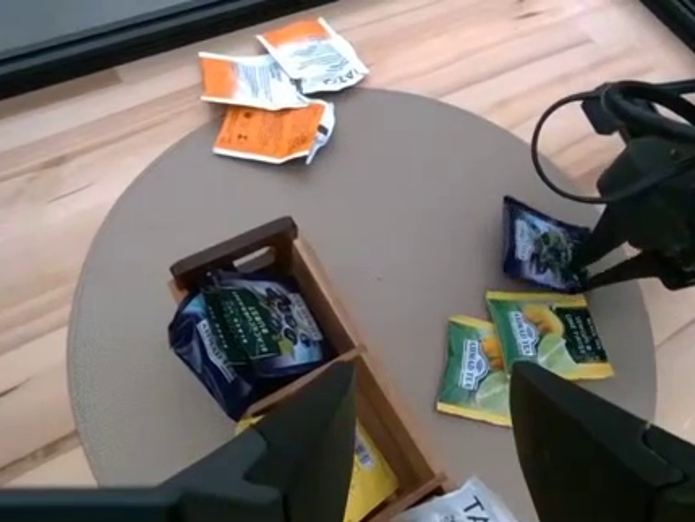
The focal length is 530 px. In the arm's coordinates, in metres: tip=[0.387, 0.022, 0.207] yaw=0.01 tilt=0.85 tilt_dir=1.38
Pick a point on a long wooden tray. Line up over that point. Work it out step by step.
Long wooden tray: pixel (290, 243)
Going straight down, the gripper lands at: (324, 500)
Error right in the image ≈ -0.032 m
Error up in the image ≈ 0.128 m
Image right, in the arm's axes = (cos(yaw), sin(yaw)) = (cos(0.01), sin(0.01)) = (1.000, 0.010)
Image up, in the arm's axes = (-sin(yaw), cos(yaw)) = (-0.010, 1.000)
Move = error right · image right + error up · image up = -0.032 · (1.000, 0.010) + 0.128 · (-0.010, 1.000) = (-0.033, 0.128) m
New position = tip + move = (0.387, 0.022) + (-0.033, 0.128) = (0.354, 0.150) m
Length of the move = √((-0.033)² + 0.128²) = 0.132 m
Lined up before the move (within 0.02 m)? 0.132 ≥ 0.02, so no
